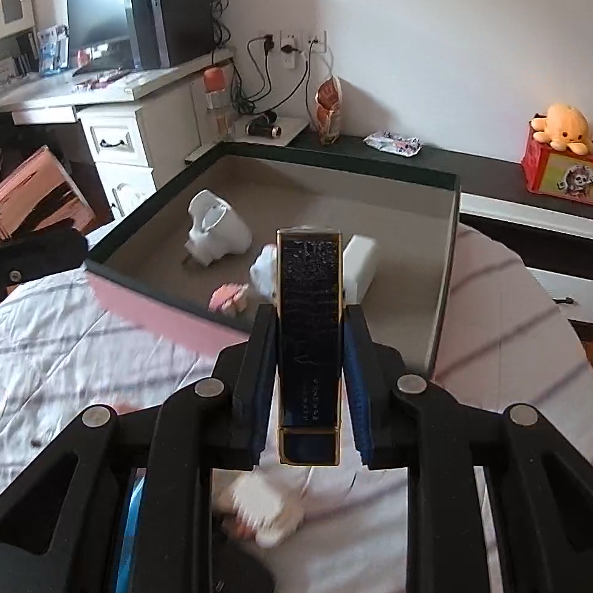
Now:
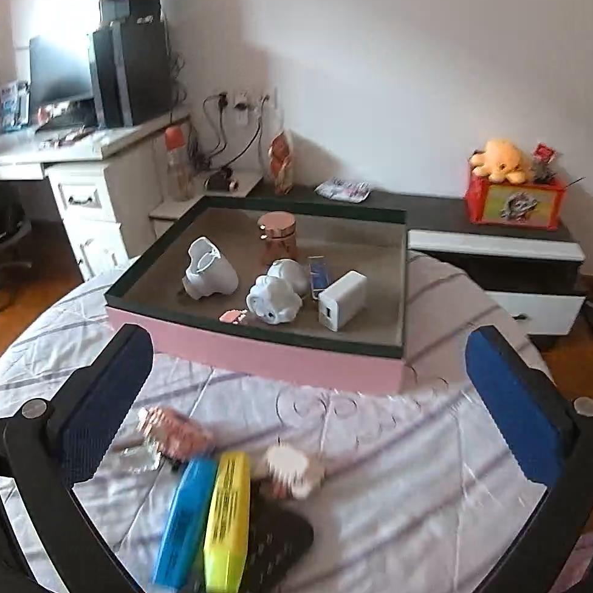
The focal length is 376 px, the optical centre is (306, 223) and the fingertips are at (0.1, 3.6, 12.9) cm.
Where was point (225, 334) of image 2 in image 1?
[205, 319]
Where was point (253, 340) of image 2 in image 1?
[237, 330]
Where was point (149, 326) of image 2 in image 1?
[131, 298]
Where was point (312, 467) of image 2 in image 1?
[288, 509]
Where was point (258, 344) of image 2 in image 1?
[242, 336]
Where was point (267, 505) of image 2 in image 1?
[227, 544]
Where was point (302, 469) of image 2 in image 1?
[272, 513]
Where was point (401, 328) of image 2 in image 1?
[437, 324]
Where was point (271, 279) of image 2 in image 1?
[277, 251]
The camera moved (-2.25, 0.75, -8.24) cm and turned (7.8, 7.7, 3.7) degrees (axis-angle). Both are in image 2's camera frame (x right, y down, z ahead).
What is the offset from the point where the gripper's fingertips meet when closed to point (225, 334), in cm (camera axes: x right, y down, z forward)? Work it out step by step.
Same point in image 1: (205, 319)
Lens distortion: small
With the camera's turn undone = (205, 319) rotated by (-7.8, -7.7, -3.7) degrees = (151, 391)
Disparity in x = 151 − 225 = -74 px
Pixels from centre = 151 − 306 = -155 px
Depth = (focal length × move right − pixels from centre × move ahead) ÷ disparity = (376 × (-2.25) − (-155) × (-8.24)) ÷ (-74) = (-846 − 1277.2) ÷ (-74) = -2123.2 ÷ (-74) = 28.7 cm
Right of the camera ≈ -6.5 cm
Down from the camera ≈ 9.0 cm
Offset = (right, down, depth) − fingertips = (-6.5, 9.0, 28.7) − (0.1, 3.6, 12.9) = (-6.6, 5.4, 15.8) cm
Between the fingers? no
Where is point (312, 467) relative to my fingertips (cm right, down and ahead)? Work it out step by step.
Same point in image 1: (288, 509)
Lens distortion: too large to triangulate
Depth by eye ≈ 21.0 cm
Right of the camera ≈ 0.4 cm
Down from the camera ≈ 16.1 cm
Offset = (right, down, depth) − fingertips = (0.4, 16.1, 21.0) − (0.1, 3.6, 12.9) = (0.3, 12.5, 8.1) cm
Between the fingers? no
